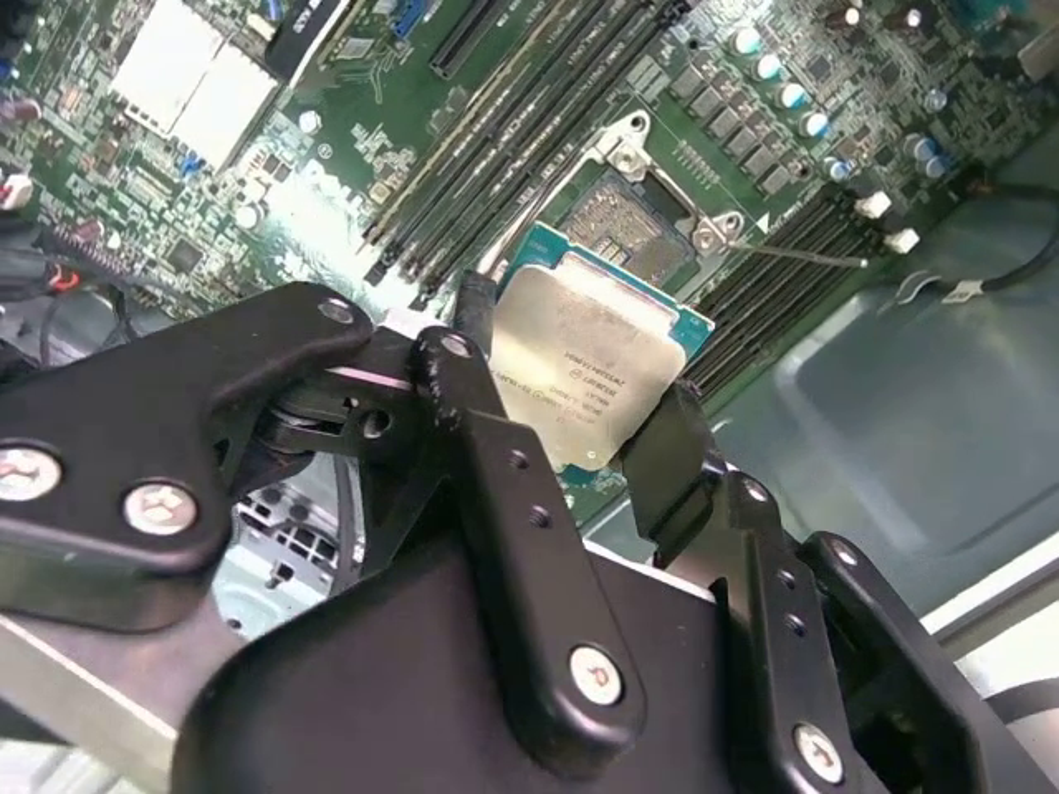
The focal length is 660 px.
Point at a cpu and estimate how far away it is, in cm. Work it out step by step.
Pixel: (583, 369)
Edges: (495, 313), (655, 406)
Apparent size = sqrt((655 - 495)**2 + (406 - 313)**2) = 185 px
Actual size ~ 4.1 cm
Depth = focal length * actual size / apparent size = 660 * 4.1 / 185 = 14.6 cm
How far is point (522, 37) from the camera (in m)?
0.235
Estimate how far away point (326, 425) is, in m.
0.105
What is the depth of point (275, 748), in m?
0.050
